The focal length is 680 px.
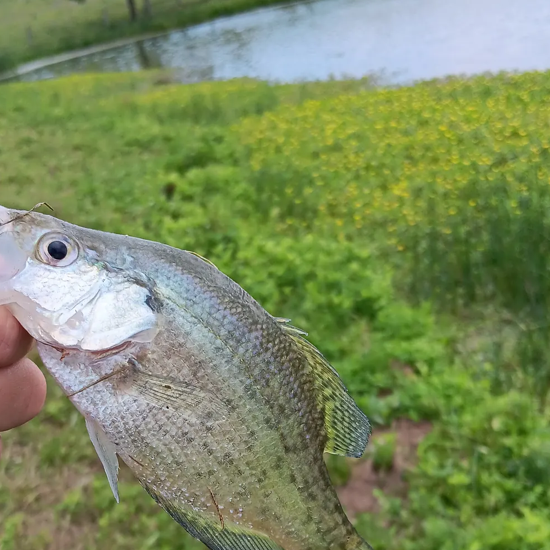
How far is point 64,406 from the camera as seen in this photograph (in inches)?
167

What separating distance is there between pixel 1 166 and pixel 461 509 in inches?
311

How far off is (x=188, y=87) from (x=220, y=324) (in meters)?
14.4

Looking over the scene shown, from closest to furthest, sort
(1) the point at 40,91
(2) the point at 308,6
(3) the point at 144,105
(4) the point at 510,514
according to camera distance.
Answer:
(4) the point at 510,514, (3) the point at 144,105, (1) the point at 40,91, (2) the point at 308,6

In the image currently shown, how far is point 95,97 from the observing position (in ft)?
50.4

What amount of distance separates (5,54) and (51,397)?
99.3 feet

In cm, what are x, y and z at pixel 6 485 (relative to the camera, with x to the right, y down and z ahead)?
(-143, 112, 365)

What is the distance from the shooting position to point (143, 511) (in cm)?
348

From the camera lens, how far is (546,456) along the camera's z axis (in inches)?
133

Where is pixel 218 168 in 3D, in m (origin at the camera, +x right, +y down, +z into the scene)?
(-0.66, -1.24, 7.82)

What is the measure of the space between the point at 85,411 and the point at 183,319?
0.25 m

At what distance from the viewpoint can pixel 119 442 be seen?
1.31 meters

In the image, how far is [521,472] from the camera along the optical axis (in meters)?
3.37

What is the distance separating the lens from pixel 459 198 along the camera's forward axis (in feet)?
19.9

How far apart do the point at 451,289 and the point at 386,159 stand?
2.80 m

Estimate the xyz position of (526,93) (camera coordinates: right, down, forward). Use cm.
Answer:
(335, -243, 912)

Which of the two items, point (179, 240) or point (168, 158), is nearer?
point (179, 240)

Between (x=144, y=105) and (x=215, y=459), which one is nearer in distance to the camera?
(x=215, y=459)

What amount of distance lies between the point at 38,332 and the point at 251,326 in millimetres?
408

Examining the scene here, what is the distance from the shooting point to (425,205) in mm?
6179

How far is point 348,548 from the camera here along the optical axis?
152cm

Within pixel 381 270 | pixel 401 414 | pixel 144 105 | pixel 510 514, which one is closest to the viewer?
pixel 510 514

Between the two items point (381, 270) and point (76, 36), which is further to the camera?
point (76, 36)
